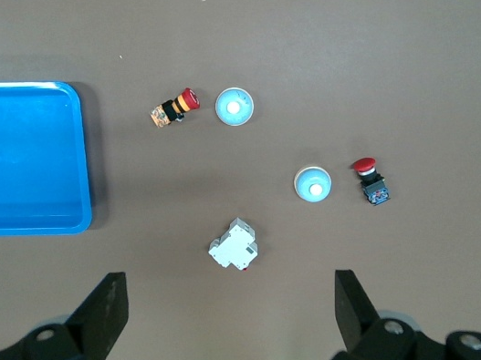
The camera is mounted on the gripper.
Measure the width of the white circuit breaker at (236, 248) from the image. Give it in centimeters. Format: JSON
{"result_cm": 8.4}
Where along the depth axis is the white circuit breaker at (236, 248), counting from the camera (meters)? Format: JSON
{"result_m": 0.612}
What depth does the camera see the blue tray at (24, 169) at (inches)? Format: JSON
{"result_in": 24.4}
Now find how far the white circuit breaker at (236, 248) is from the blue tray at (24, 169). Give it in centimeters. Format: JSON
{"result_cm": 40.0}
